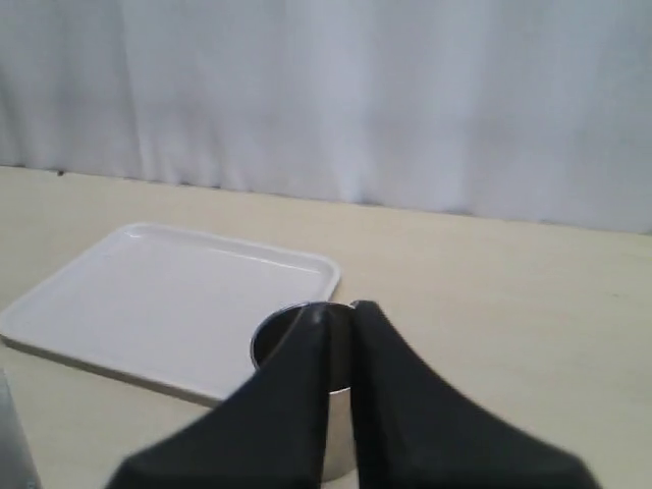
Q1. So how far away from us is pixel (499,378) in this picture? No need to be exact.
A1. 39 centimeters from the camera.

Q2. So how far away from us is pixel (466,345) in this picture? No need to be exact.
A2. 42 centimeters from the camera.

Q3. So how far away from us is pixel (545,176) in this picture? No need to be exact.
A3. 60 centimeters from the camera.

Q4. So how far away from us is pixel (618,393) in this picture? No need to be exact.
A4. 38 centimeters from the camera.

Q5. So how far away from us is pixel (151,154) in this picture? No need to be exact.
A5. 70 centimeters from the camera.

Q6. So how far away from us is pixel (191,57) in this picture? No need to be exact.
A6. 61 centimeters from the camera.

